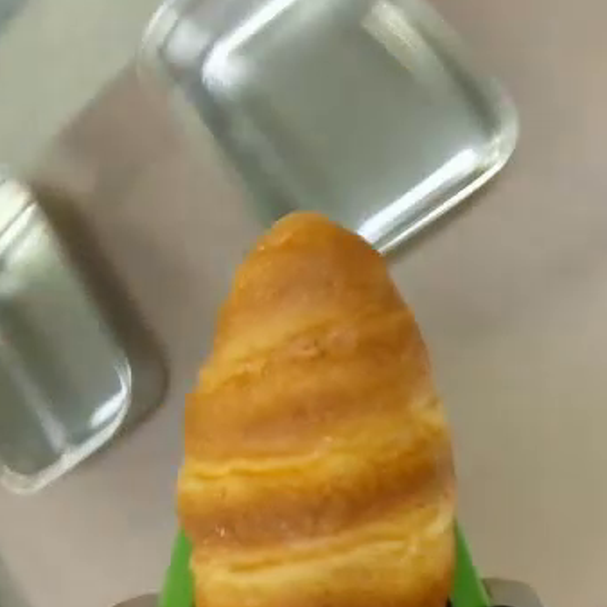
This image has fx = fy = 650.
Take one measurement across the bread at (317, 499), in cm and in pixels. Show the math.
Actual span ≈ 5.0 cm
Opposite edges: (178, 499), (453, 499)
Apparent span = 453 − 178 = 275 px
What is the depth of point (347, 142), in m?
0.338
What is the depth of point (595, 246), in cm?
30.0
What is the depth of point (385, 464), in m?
0.108
